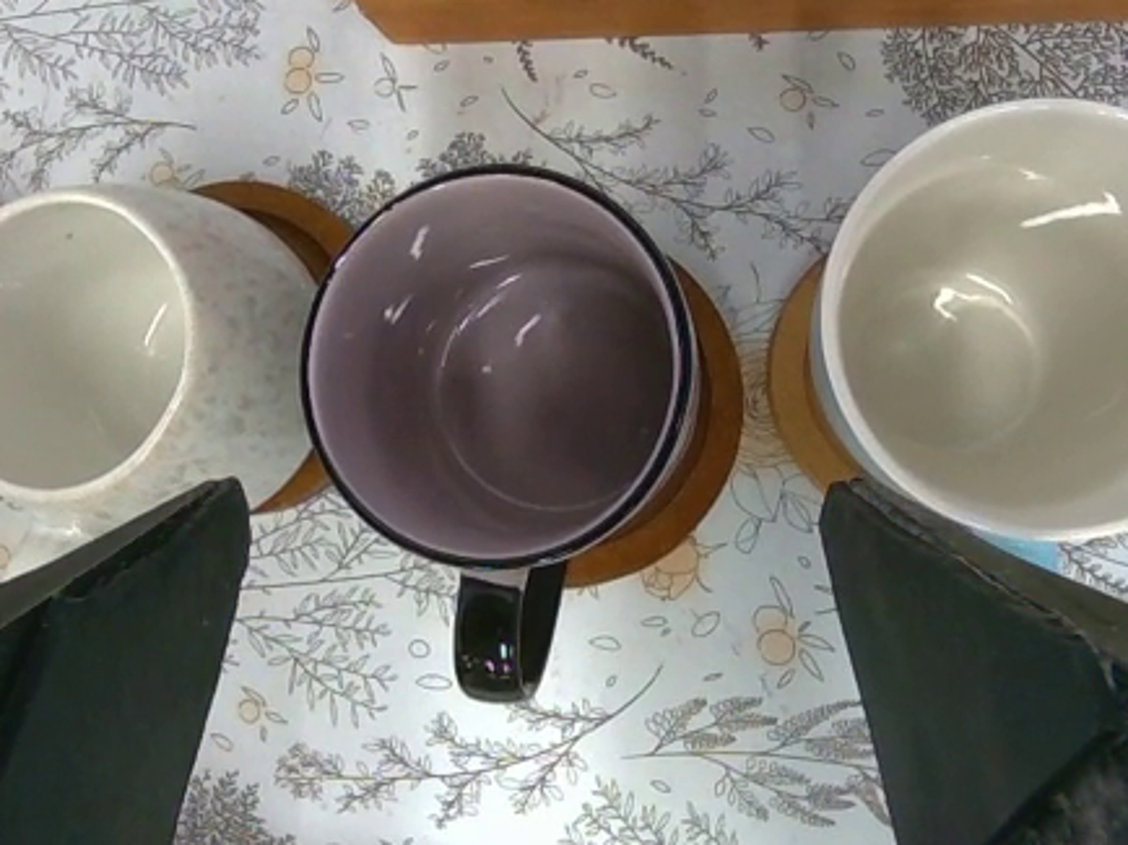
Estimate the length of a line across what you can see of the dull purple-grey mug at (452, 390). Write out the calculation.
Physical size ≈ 8.7 cm
Edges: (316, 302), (640, 513)
Size in the image = √((640 - 316)² + (513 - 302)²) = 387 px
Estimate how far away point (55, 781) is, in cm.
9.2
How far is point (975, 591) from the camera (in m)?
0.098
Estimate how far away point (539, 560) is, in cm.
21.7
